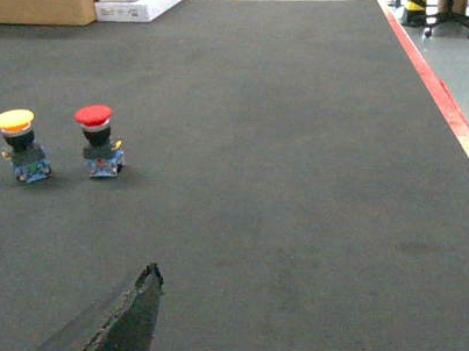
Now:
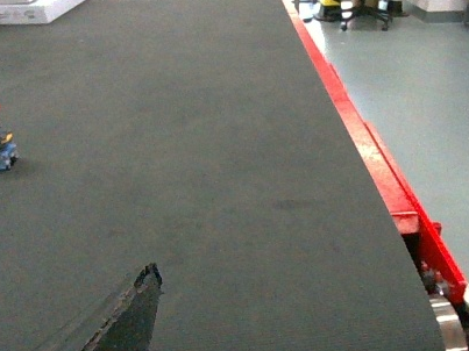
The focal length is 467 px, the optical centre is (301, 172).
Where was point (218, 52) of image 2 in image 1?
[318, 61]
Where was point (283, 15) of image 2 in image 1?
[383, 23]
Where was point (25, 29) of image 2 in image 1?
[128, 27]
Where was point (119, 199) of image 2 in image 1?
[226, 222]
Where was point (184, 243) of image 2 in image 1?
[300, 283]
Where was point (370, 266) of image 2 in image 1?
out of view
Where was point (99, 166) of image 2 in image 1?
[204, 181]
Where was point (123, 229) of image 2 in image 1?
[233, 259]
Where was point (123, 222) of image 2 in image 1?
[233, 250]
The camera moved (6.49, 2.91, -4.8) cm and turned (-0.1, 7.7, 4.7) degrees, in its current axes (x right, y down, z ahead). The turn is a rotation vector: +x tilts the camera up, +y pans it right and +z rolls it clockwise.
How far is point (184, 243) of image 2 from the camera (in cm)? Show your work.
In image 1: (300, 283)
Lens distortion: small
With the camera's turn undone = (300, 283) rotated by (0.1, -7.7, -4.7) degrees = (246, 285)
Parallax in x = 246 - 184 = 62 px
Pixels from centre = 246 - 301 = -55 px
Depth = (focal length * move right - pixels from centre * move ahead) / parallax = (467 * 6.49 - (-55) * (-4.8)) / 62 = (3030.83 - 264) / 62 = 2766.83 / 62 = 44.6 cm
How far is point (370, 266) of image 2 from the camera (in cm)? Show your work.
In image 1: out of view, so can't triangulate
Depth ~ 41.9 cm
